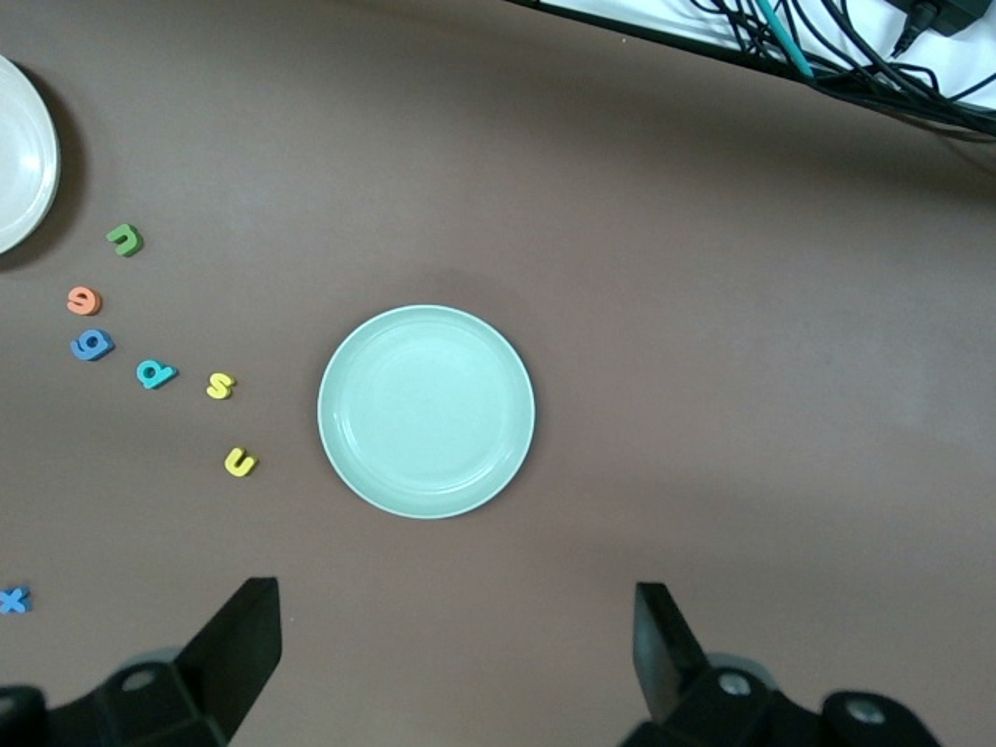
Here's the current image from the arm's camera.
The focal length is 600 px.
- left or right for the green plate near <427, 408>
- left
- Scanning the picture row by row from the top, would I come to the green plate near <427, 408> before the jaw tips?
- yes
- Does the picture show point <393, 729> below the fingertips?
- yes
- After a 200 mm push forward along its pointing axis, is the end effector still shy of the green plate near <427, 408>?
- yes
